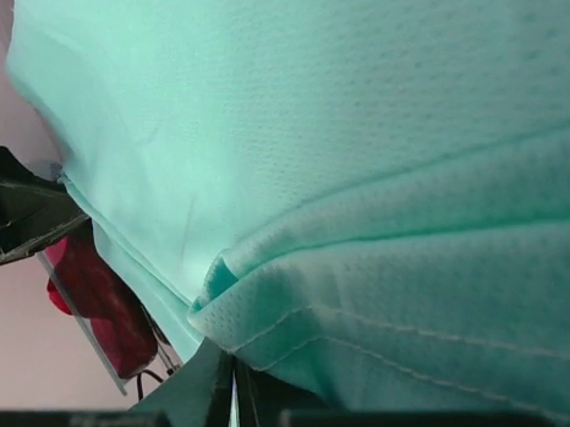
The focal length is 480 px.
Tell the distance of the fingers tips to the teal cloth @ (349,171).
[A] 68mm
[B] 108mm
A
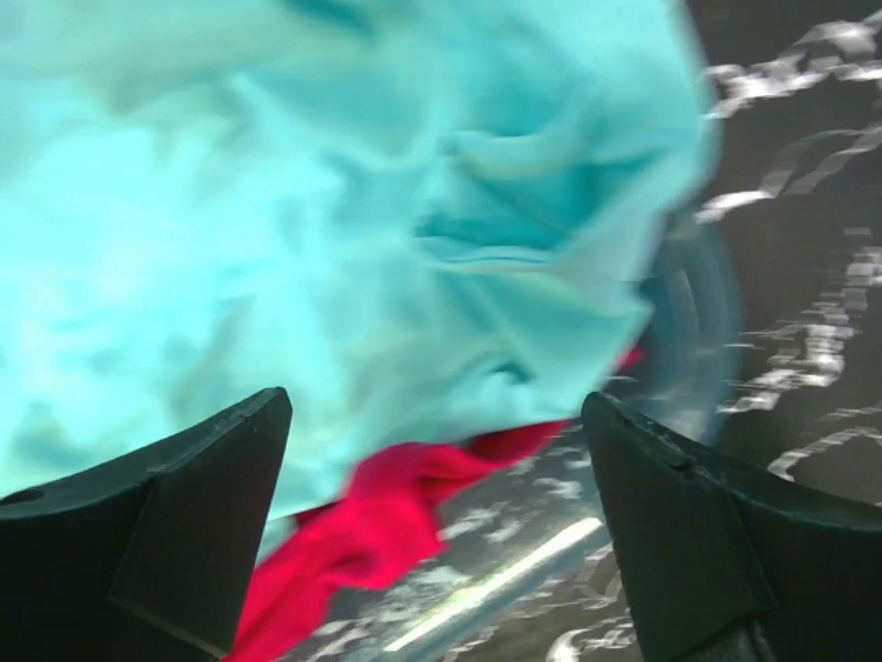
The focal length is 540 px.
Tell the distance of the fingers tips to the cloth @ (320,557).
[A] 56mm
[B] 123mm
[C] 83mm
B
